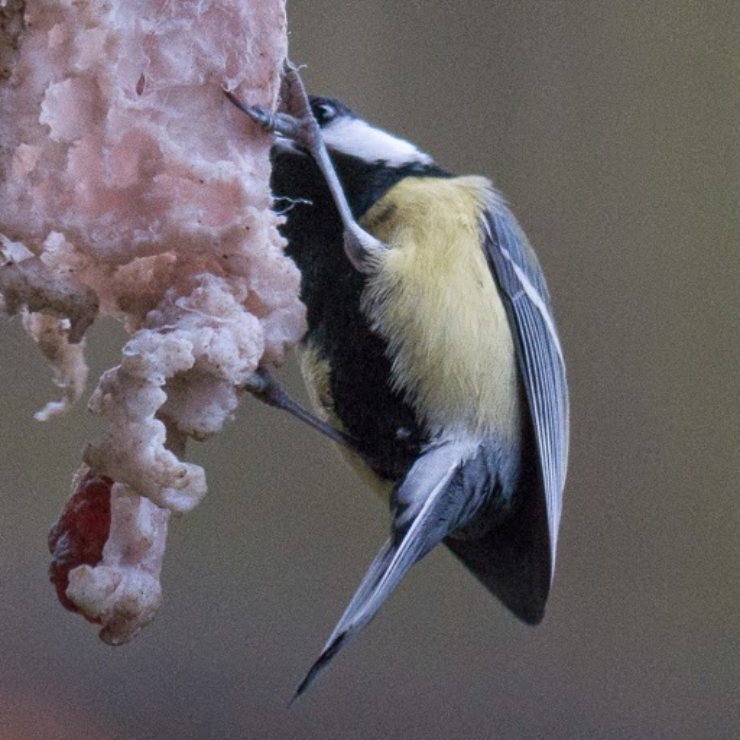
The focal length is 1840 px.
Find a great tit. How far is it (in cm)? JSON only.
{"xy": [422, 353], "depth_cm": 33.7}
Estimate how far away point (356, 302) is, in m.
0.333
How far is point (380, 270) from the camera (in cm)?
33.2
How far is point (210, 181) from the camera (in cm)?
26.0
